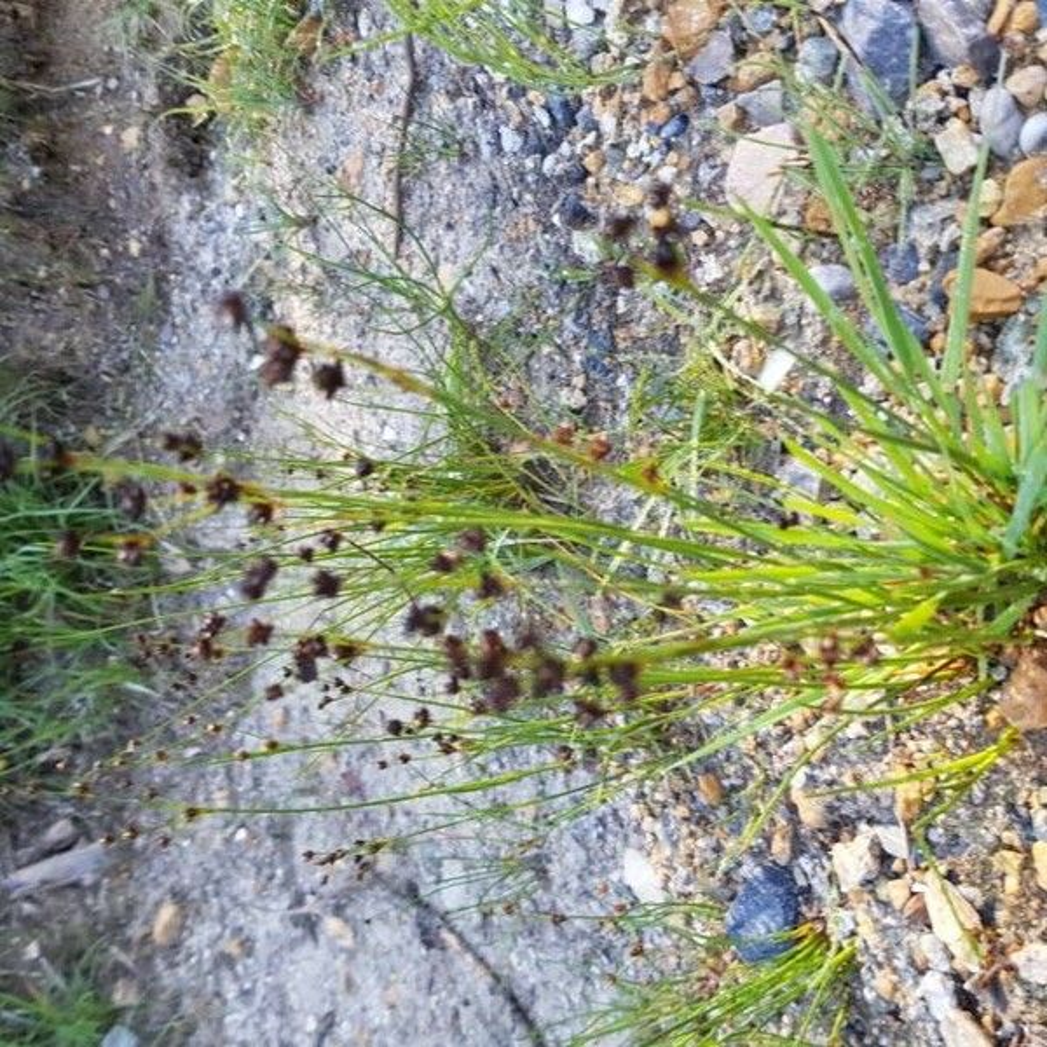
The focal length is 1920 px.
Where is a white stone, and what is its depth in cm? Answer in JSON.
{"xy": [953, 920], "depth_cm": 73.9}
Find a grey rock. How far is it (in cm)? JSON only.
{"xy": [763, 913], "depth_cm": 80.3}
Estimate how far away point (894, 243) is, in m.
0.77
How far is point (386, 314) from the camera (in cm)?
92.4
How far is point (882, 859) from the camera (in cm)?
76.9
